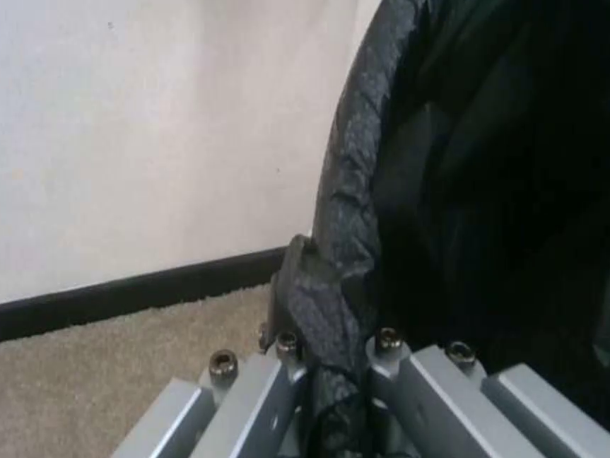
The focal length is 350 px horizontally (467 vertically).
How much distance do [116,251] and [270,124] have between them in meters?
0.267

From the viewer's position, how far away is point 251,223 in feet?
1.834

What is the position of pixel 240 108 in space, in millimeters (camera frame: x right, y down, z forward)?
(-87, -122, 463)

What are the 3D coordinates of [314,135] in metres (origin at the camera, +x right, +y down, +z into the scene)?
(0.013, -0.105, 0.519)

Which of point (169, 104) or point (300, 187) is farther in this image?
point (300, 187)

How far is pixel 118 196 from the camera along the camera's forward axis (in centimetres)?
46.1

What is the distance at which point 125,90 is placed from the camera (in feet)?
1.322

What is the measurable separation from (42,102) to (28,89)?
1.5 cm

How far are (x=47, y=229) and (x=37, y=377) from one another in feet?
0.513

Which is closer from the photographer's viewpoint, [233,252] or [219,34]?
[219,34]

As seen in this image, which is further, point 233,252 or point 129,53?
point 233,252

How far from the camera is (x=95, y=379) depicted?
0.465 meters

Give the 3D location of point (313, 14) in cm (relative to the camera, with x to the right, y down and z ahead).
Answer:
(1.0, -20.3, 43.5)

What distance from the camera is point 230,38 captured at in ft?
1.366

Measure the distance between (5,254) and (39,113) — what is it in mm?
168

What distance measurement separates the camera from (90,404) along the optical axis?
0.444m

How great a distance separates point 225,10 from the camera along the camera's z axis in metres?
0.399

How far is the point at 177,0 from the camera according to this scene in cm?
37.8

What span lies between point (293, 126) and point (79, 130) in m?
0.275

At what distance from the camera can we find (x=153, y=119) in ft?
1.411

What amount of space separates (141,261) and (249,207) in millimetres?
178
